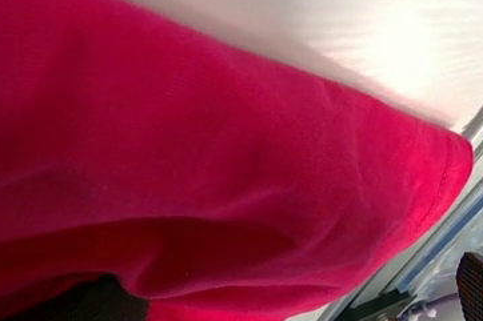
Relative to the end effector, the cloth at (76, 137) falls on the left.
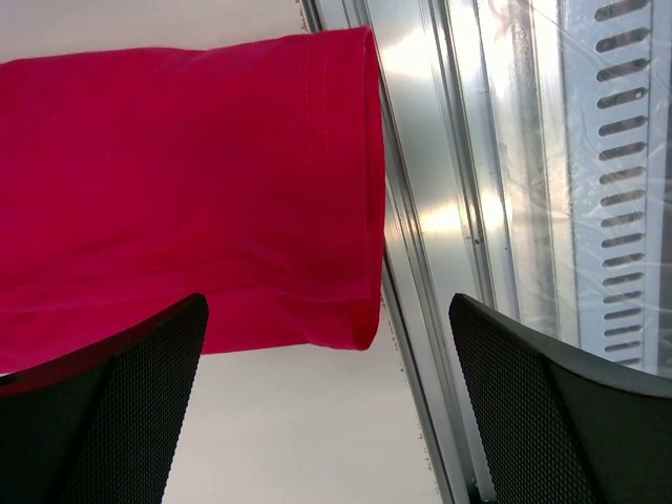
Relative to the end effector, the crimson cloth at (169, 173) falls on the left.
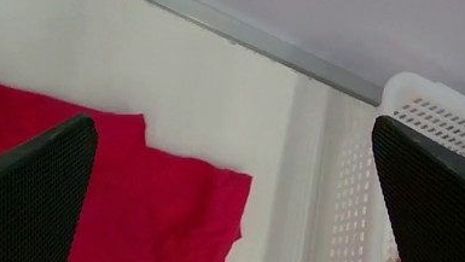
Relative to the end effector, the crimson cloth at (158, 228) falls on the left.
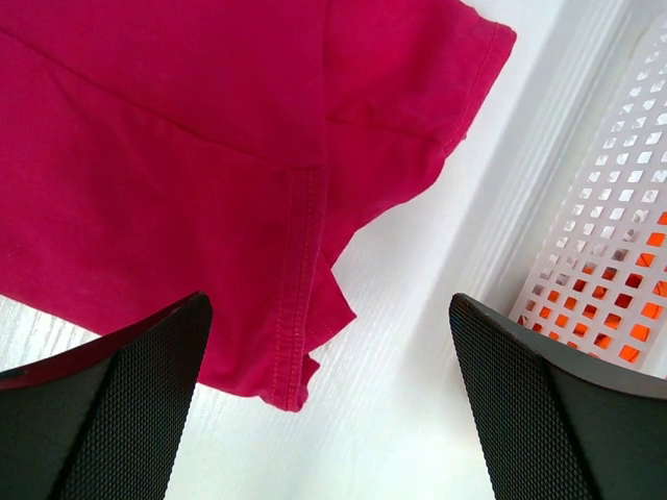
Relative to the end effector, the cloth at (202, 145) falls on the left.
